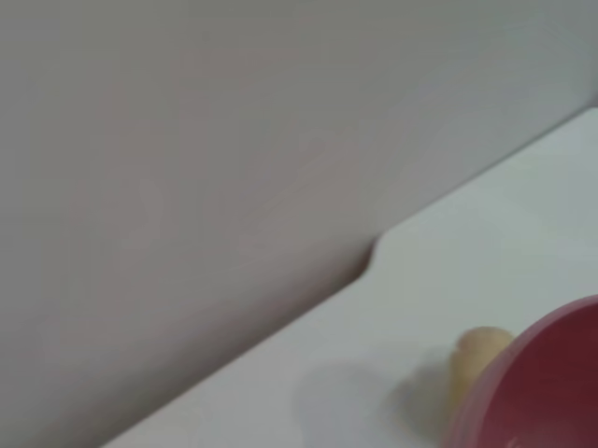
**Question:** From the camera, how far is the small beige bun? [cm]
(Use 'N/A' if it's out of view.)
**Answer:** 32.2 cm.

**Question:** How far from the camera would you say the spot at (102, 238) is? [cm]
**Answer:** 27.3 cm.

**Question:** how far away is the spot at (274, 164) from the camera in this shot
[cm]
**Answer:** 33.1 cm.

